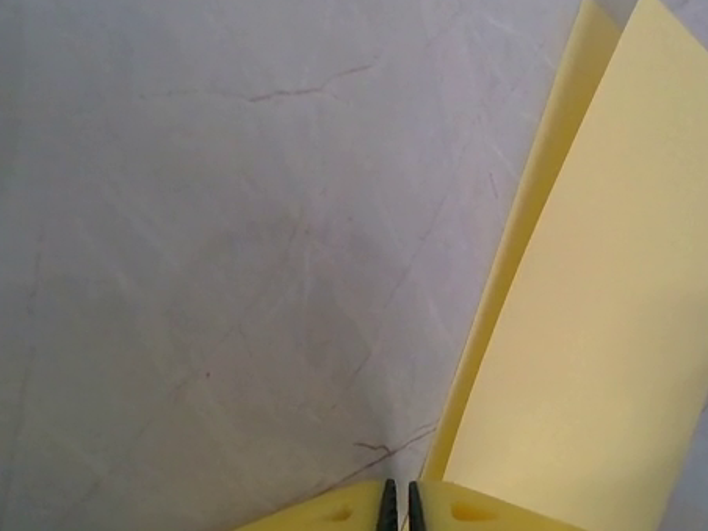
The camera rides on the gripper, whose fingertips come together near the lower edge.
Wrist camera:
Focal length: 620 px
Q1. What's the distance from my viewpoint to the yellow paper at (621,276) (inches)?
A1. 5 inches

